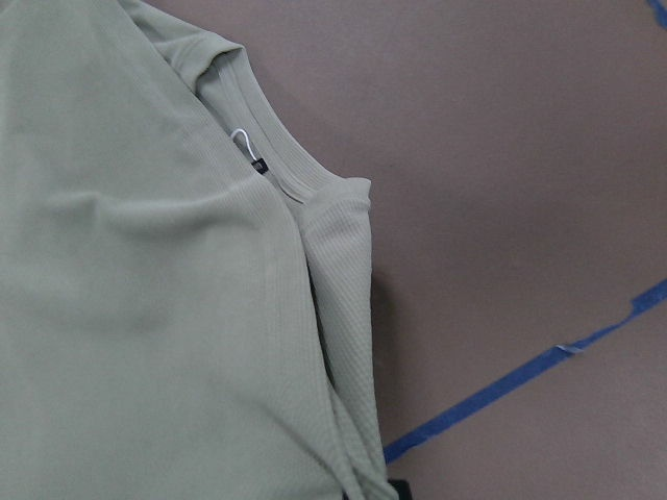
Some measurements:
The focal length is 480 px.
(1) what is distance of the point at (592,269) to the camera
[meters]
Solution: 0.294
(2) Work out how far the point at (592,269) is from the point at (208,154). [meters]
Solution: 0.259
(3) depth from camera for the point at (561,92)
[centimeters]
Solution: 31.0
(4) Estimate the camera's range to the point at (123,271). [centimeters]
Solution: 33.2
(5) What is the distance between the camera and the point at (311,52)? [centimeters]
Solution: 34.4
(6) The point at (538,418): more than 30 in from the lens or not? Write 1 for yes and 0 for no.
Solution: 0
